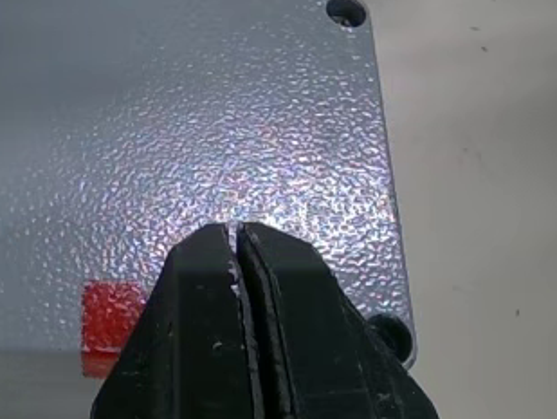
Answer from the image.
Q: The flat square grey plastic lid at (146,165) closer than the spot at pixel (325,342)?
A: No
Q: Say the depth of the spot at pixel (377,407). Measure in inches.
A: Around 2.6 inches.
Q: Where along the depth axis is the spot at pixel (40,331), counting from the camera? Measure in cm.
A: Depth: 9.2 centimeters.
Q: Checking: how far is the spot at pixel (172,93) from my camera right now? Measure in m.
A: It's 0.115 meters away.
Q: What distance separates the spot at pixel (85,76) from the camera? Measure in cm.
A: Looks like 11.3 centimeters.
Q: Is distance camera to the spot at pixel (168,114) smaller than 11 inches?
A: Yes
